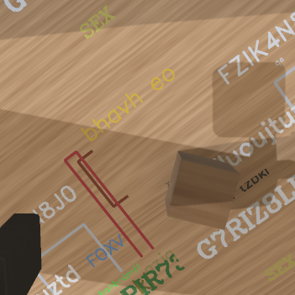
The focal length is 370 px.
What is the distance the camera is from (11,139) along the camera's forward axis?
0.23m

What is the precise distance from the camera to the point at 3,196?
24.0 centimetres

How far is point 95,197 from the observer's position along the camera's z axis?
239mm

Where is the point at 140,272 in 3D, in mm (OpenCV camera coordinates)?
(-5, 82, 246)

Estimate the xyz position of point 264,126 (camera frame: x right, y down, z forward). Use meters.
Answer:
(0.073, -0.013, 0.233)

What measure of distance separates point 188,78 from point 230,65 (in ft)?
0.09

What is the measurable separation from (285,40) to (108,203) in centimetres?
14.9

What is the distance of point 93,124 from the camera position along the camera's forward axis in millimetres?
233

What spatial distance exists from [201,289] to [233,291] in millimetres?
21

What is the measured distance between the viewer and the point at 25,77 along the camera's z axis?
229mm

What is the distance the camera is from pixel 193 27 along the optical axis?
0.22 m

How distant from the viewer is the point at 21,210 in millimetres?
241

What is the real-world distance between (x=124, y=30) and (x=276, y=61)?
9.4cm

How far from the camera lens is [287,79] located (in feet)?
0.75
